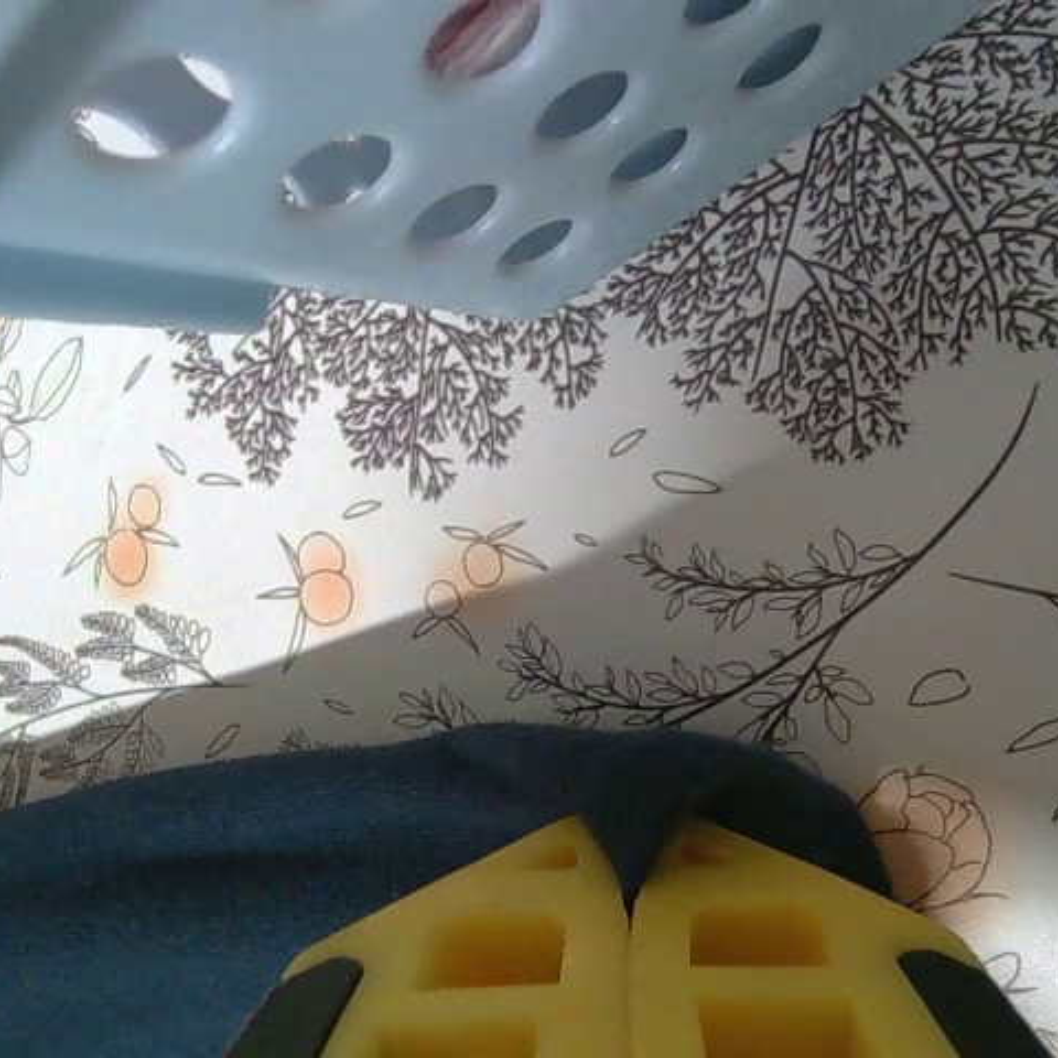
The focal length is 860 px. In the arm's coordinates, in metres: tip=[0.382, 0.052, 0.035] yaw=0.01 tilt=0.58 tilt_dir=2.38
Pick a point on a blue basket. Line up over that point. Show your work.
Blue basket: at (69, 104)
Spot straight below the gripper: (662, 823)
Error right in the image: about -0.008 m
Error up in the image: about 0.062 m
Image right, in the arm's axes = (cos(yaw), sin(yaw)) = (cos(0.01), sin(0.01)) = (1.000, 0.010)
Image up, in the arm's axes = (-sin(yaw), cos(yaw)) = (-0.010, 1.000)
Move = error right * image right + error up * image up = -0.008 * (1.000, 0.010) + 0.062 * (-0.010, 1.000) = (-0.009, 0.062) m
Goal = tip + move = (0.382, 0.052) + (-0.009, 0.062) = (0.373, 0.114) m
Length of the move = sqrt((-0.009)^2 + 0.062^2) = 0.063 m
Already lined up (within 0.02 m)? 0.063 >= 0.02, so no
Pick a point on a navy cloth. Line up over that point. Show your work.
Navy cloth: at (122, 920)
Spot straight below the gripper: (662, 823)
Error right in the image: about -0.108 m
Error up in the image: about -0.037 m
Image right, in the arm's axes = (cos(yaw), sin(yaw)) = (cos(0.01), sin(0.01)) = (1.000, 0.010)
Image up, in the arm's axes = (-sin(yaw), cos(yaw)) = (-0.010, 1.000)
Move = error right * image right + error up * image up = -0.108 * (1.000, 0.010) + (-0.037) * (-0.010, 1.000) = (-0.108, -0.038) m
Goal = tip + move = (0.382, 0.052) + (-0.108, -0.038) = (0.274, 0.014) m
Length of the move = sqrt((-0.108)^2 + (-0.038)^2) = 0.114 m
Already lined up (within 0.02 m)? 0.114 >= 0.02, so no
